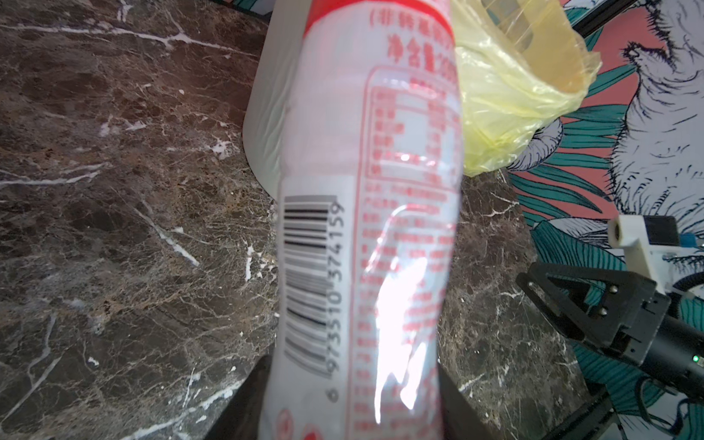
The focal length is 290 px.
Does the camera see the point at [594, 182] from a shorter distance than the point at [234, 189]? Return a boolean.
false
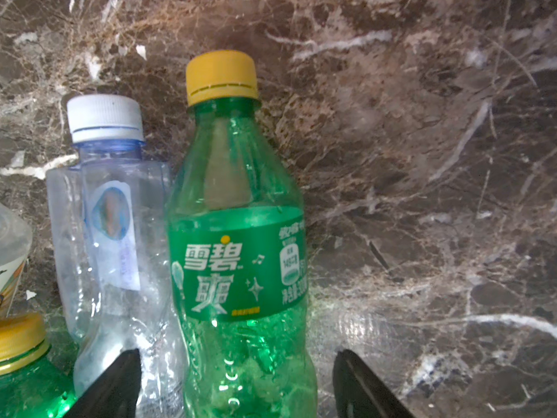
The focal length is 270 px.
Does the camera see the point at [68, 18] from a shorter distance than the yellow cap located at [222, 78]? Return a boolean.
false
